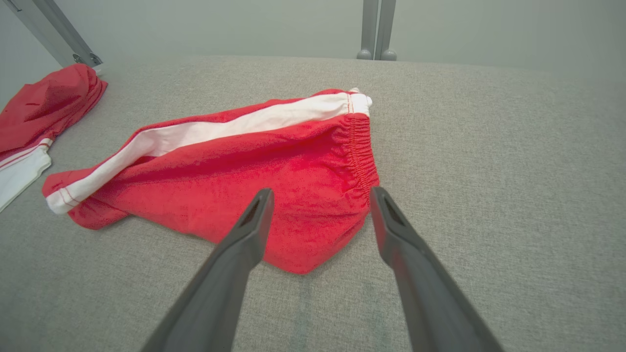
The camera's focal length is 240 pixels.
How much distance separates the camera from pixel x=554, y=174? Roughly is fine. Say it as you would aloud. twenty-three centimetres
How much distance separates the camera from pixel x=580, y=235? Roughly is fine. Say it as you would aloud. nineteen centimetres
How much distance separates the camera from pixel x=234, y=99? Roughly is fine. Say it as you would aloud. thirty-four centimetres
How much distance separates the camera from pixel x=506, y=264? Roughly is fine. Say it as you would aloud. nineteen centimetres
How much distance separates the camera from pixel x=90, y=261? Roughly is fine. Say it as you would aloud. twenty-two centimetres
